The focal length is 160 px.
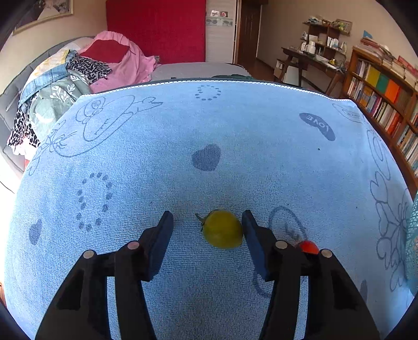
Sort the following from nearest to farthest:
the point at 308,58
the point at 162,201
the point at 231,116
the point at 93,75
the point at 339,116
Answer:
the point at 162,201
the point at 231,116
the point at 339,116
the point at 93,75
the point at 308,58

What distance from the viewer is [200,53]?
2.17 m

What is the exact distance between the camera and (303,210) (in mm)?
136

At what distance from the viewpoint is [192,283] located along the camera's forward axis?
0.322 feet

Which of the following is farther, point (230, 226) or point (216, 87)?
point (216, 87)

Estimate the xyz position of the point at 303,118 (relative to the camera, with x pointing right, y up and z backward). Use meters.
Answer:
(0.167, 0.094, -0.233)

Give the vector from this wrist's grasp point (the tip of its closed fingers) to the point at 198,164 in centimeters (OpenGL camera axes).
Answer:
(-0.9, 4.3, -3.3)

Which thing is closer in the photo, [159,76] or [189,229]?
[189,229]

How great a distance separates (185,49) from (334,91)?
2.31 meters

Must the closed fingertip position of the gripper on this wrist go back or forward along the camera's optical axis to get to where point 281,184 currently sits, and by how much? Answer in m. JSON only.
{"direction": "forward", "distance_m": 0.023}

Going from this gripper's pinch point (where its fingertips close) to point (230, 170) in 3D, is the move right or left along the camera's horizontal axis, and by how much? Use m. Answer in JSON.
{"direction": "right", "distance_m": 0.023}

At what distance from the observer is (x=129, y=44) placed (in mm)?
1160

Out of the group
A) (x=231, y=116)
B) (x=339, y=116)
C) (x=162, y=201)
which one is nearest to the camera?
(x=162, y=201)

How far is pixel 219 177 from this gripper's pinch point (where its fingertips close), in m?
0.04

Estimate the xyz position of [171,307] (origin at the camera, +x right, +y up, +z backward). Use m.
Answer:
(-0.026, -0.098, -0.085)

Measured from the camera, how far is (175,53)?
6.984 ft

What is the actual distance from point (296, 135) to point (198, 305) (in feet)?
0.76

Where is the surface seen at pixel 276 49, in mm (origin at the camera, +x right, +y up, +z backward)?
(1622, 2899, -2728)

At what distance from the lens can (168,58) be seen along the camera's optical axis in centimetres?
216.9

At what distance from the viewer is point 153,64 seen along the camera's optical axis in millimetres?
1476

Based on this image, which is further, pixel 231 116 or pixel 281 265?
pixel 231 116

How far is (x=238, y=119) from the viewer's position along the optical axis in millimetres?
216

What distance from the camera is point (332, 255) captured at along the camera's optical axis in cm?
5.7

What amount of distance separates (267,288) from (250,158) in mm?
131

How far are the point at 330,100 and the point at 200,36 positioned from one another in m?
2.65

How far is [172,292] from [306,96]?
43.5cm

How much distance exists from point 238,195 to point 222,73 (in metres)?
1.59
